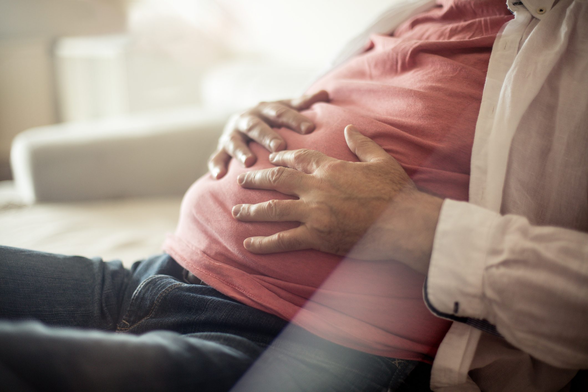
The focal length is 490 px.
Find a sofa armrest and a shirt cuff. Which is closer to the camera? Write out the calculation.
Sofa armrest: at (114, 157), depth: about 99.8 cm
Shirt cuff: at (459, 261), depth: about 48.4 cm
Comparison: 48.4 < 99.8
Closer: shirt cuff
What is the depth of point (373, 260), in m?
0.530
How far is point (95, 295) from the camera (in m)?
0.578
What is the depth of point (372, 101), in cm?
63.6
